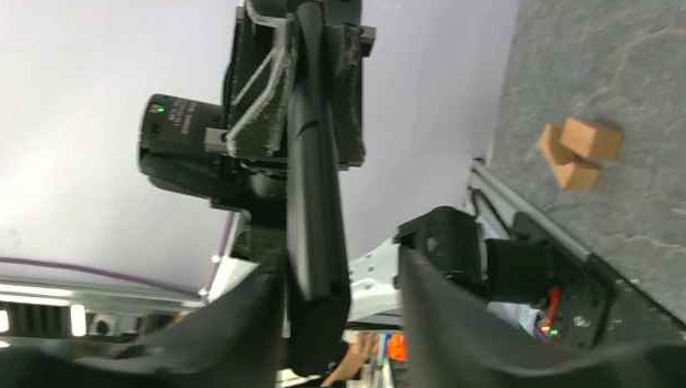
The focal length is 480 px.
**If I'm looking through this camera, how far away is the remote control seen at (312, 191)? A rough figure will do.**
0.14 m.

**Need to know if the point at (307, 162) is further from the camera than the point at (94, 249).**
No.

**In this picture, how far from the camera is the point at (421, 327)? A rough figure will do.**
0.10 m.

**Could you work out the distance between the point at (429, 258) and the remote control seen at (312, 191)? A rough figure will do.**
0.31 m.

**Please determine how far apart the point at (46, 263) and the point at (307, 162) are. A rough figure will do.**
0.81 m.

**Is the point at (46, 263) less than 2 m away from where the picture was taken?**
Yes.

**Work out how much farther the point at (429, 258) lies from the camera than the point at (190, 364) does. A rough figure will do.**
0.37 m.

